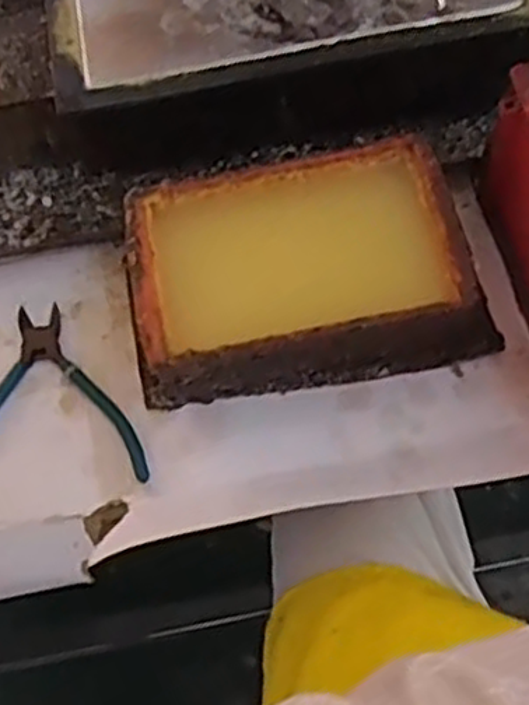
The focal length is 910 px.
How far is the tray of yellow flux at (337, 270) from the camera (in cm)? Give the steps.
Opposite edges: (133, 309), (467, 241)
Actual size ≈ 21.8 cm
Apparent size = √((467 - 133)² + (309 - 241)²) = 341 px
Depth = focal length × actual size / apparent size = 910 × 21.8 / 341 = 58.2 cm
